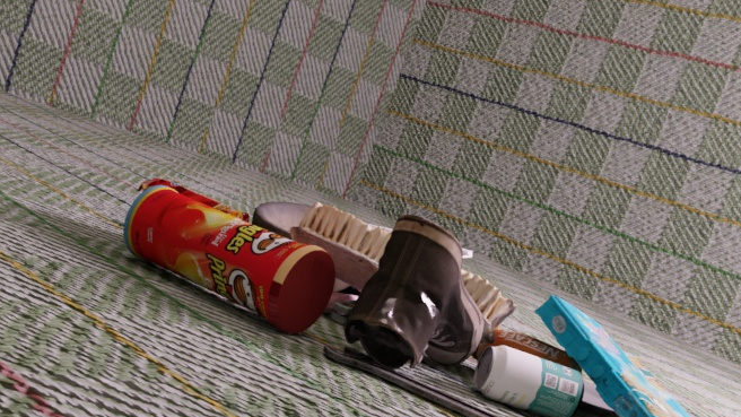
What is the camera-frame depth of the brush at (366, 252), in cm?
116.0
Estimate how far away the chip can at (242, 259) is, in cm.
102.7
